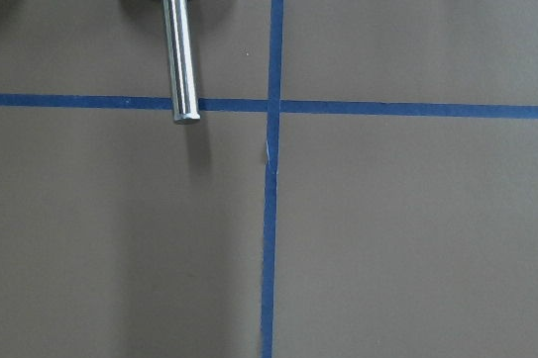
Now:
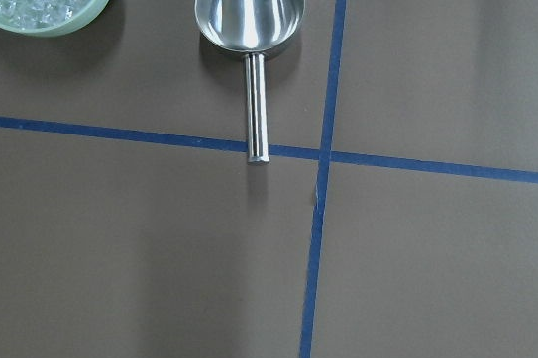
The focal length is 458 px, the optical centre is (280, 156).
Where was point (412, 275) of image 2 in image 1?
[382, 234]
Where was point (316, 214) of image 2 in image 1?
[269, 174]
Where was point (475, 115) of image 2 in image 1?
[446, 44]
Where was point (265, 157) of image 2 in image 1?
[193, 114]
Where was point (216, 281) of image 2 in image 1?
[162, 257]
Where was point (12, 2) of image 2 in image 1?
out of view
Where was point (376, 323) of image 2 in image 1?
[345, 290]
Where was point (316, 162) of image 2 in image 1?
[264, 115]
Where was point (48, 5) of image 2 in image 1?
out of view
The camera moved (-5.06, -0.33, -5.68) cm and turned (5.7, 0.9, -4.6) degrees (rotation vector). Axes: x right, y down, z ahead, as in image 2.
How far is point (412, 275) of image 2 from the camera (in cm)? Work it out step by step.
In image 1: (382, 234)
Lens distortion: small
With the camera's turn undone = (382, 234) rotated by (-5.7, -0.9, 4.6) degrees = (368, 289)
Shift in x = 368 - 412 = -44 px
Pixels from centre = 368 - 280 = 88 px
Depth = (focal length * move right - pixels from centre * move ahead) / shift = (458 * (-5.06) - 88 * (-5.68)) / (-44) = (-2317.48 - (-499.84)) / (-44) = -1817.64 / (-44) = 41.3 cm
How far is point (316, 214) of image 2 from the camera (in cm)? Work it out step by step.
In image 1: (269, 174)
Lens distortion: small
With the camera's turn undone = (269, 174) rotated by (-5.7, -0.9, 4.6) degrees = (258, 219)
Shift in x = 258 - 316 = -58 px
Pixels from centre = 258 - 280 = -22 px
Depth = (focal length * move right - pixels from centre * move ahead) / shift = (458 * (-5.06) - (-22) * (-5.68)) / (-58) = (-2317.48 - 124.96) / (-58) = -2442.44 / (-58) = 42.1 cm
